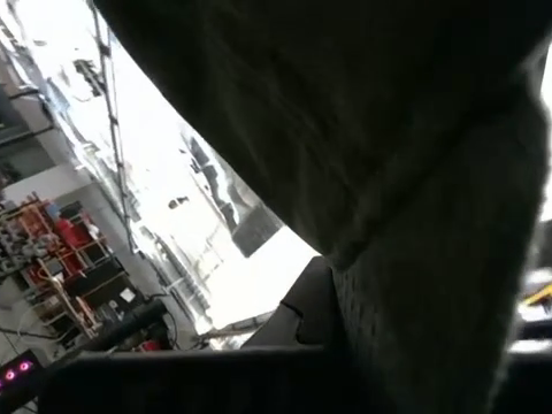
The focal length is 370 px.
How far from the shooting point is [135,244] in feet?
14.713

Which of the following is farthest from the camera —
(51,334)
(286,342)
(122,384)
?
(51,334)

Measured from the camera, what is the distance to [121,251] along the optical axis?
4.409 metres

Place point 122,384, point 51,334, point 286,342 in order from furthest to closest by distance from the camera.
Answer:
point 51,334 → point 286,342 → point 122,384

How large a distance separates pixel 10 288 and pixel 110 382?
4907 millimetres

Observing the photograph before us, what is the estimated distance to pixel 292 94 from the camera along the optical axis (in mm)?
69

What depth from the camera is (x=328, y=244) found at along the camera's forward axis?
0.252 ft

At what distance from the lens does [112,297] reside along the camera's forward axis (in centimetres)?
424.0

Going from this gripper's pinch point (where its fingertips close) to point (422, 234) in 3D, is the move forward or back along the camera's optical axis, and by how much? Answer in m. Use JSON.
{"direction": "back", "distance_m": 0.054}

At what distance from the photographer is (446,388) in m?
0.043

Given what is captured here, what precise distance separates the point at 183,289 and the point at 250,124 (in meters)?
4.415

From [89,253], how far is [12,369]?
1.310 meters

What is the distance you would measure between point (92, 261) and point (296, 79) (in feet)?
15.432

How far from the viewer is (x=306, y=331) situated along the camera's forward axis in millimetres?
64

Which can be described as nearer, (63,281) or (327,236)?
(327,236)

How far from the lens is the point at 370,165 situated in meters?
0.062

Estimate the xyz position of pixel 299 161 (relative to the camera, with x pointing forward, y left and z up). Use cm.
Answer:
(7.6, -0.5, 0.9)

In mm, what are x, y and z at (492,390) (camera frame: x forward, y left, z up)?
(36, -22, -19)

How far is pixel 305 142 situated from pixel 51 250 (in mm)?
4773

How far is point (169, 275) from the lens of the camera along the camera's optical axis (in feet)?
14.148

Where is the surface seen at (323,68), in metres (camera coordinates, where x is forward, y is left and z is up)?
(0.062, -0.008, 0.023)

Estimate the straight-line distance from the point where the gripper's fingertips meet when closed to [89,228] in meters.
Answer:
4.739

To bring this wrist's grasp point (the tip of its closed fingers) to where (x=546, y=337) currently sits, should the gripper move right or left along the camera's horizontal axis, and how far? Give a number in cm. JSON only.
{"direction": "right", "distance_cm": 48.1}

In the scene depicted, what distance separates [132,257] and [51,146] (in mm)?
1528

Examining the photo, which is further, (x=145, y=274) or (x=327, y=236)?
(x=145, y=274)

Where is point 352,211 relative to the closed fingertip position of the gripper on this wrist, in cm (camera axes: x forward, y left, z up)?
(-4.0, 0.5, 1.9)

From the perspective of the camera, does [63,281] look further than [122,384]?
Yes
